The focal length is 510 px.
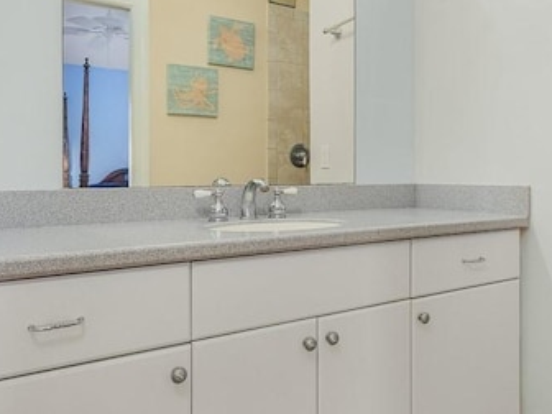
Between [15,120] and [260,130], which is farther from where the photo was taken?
[260,130]

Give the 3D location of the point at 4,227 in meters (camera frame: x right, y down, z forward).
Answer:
(-0.69, 0.05, 1.45)

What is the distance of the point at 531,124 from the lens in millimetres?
1514

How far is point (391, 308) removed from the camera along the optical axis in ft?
4.31

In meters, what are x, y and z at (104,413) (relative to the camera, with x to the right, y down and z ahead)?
(-0.30, 0.37, 1.01)

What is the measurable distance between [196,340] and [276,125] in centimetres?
94

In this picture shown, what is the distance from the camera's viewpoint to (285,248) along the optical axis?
116 centimetres

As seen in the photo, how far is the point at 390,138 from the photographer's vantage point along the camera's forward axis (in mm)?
2006

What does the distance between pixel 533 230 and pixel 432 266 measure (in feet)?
1.40

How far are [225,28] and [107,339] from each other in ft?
3.62

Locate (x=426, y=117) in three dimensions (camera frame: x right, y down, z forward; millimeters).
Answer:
(609, -362, 1970)

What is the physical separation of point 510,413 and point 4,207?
1.58 metres

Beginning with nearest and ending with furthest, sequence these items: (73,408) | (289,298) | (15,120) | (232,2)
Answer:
1. (73,408)
2. (289,298)
3. (15,120)
4. (232,2)

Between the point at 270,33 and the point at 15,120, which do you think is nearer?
the point at 15,120

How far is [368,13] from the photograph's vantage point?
1.95 m

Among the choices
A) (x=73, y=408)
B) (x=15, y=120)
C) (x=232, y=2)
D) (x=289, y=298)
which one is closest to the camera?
(x=73, y=408)

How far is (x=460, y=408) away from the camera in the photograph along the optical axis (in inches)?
56.5

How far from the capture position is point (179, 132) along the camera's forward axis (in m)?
1.67

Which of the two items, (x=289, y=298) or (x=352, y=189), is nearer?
(x=289, y=298)

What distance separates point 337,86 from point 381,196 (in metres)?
0.46

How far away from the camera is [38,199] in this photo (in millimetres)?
1482

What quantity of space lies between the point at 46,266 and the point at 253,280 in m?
0.39

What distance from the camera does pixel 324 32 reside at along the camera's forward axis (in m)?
1.88
